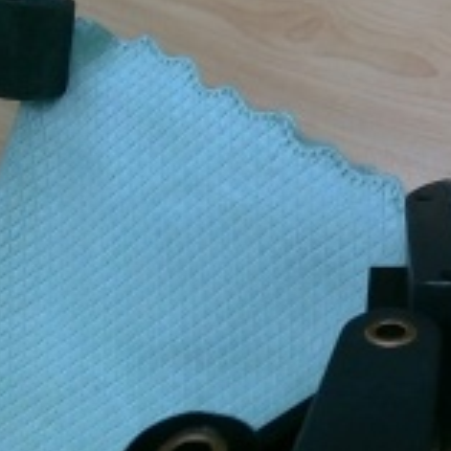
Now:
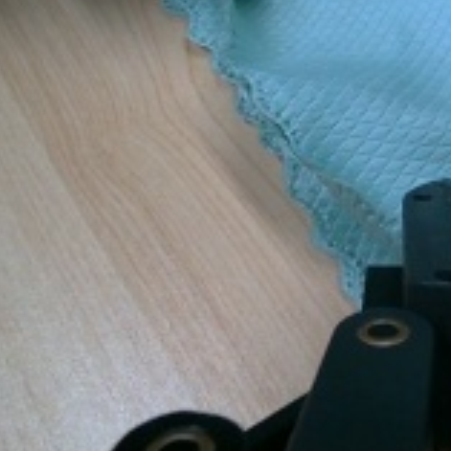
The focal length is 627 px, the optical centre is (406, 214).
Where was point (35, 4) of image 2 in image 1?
out of view
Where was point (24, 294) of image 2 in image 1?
out of view
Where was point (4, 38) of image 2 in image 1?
out of view
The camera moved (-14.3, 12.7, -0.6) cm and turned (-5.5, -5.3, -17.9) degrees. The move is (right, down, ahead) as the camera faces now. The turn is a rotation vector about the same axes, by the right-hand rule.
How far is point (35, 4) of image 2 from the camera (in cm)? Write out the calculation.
In image 1: out of view, so can't triangulate
Depth ≈ 17.0 cm
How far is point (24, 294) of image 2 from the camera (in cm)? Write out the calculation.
In image 1: out of view, so can't triangulate
Depth ≈ 12.5 cm
